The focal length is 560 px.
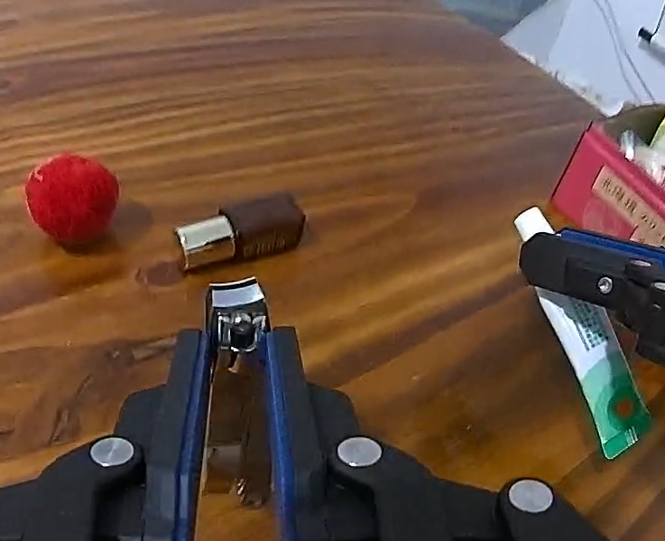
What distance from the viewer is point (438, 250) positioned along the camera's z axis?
0.287 meters

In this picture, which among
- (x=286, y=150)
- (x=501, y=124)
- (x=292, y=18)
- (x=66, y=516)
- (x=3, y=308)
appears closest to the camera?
(x=66, y=516)

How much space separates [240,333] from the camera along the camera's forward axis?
0.383ft

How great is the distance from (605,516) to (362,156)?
0.240 meters

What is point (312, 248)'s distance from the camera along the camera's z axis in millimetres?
266

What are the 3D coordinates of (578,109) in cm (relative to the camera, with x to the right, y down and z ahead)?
(23.6, -14.1, 47.1)

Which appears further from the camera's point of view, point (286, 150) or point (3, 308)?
point (286, 150)

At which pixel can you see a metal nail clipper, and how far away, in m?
[232, 315], 0.119 m

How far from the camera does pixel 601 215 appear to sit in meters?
0.308

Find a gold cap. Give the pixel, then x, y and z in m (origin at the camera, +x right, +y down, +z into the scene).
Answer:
(204, 242), at (-0.054, -0.011, 0.230)

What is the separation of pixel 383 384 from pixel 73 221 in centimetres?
14.4

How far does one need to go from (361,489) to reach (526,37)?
1.516 m

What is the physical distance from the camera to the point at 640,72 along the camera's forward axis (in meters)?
1.188

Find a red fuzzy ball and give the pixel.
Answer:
(72, 198)

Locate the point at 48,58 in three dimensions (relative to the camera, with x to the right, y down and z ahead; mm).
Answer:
(-203, -152, 342)

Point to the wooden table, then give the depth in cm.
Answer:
(50, 53), 34.7 cm

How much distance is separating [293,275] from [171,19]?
0.298m

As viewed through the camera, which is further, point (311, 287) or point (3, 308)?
point (311, 287)

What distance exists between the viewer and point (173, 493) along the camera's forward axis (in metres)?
0.070

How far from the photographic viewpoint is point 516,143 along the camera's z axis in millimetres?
392

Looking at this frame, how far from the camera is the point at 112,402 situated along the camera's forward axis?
0.187 metres
